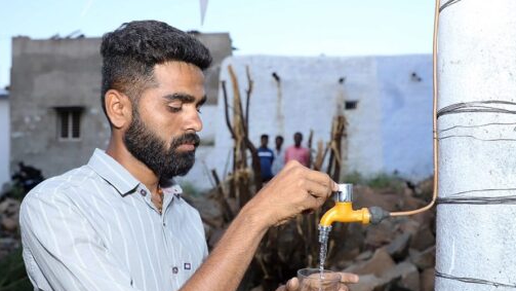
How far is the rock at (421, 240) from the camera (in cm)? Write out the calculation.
Opposite edges: (410, 240), (435, 240)
Physical size ~ 25.1 cm
Apparent size = 435 - 410 = 25 px
Focal length ~ 550 px
Depth = focal length * physical size / apparent size = 550 * 25.1 / 25 = 552.2 cm
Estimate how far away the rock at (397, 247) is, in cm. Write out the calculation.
Opposite edges: (389, 255), (412, 235)
Physical size ~ 28.9 cm
Apparent size = sqrt((412 - 389)**2 + (255 - 235)**2) = 30 px
Depth = focal length * physical size / apparent size = 550 * 28.9 / 30 = 529.8 cm
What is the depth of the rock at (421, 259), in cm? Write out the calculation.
Opposite edges: (407, 257), (435, 257)
Physical size ~ 23.8 cm
Apparent size = 435 - 407 = 28 px
Depth = focal length * physical size / apparent size = 550 * 23.8 / 28 = 467.5 cm
